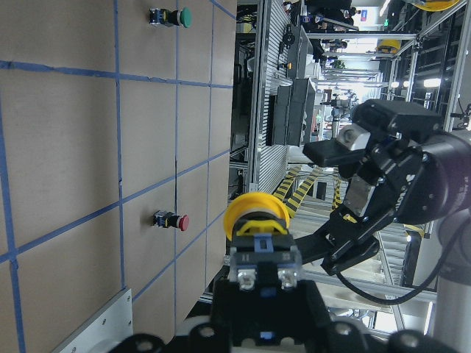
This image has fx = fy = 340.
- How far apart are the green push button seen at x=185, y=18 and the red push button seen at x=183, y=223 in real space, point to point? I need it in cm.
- 44.3 centimetres
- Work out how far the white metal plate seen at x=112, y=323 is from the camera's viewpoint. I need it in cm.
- 68.2 centimetres
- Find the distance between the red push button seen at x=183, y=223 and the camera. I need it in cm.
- 80.2 centimetres
